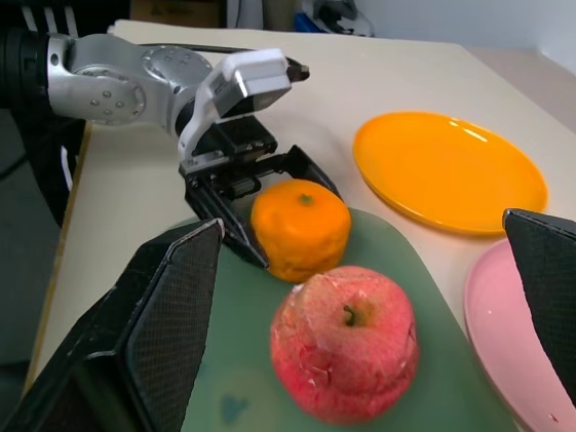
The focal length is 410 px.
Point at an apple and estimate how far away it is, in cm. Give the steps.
Location: (343, 343)
Edge pixels: (332, 270), (354, 422)
Span in pixels = sqrt((354 - 332)**2 + (422 - 270)**2) = 154 px
Actual span ~ 7.6 cm
Depth = focal length * actual span / span in pixels = 410 * 7.6 / 154 = 20.2 cm
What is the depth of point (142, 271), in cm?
6.9
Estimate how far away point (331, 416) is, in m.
0.198
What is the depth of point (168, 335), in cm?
6.8
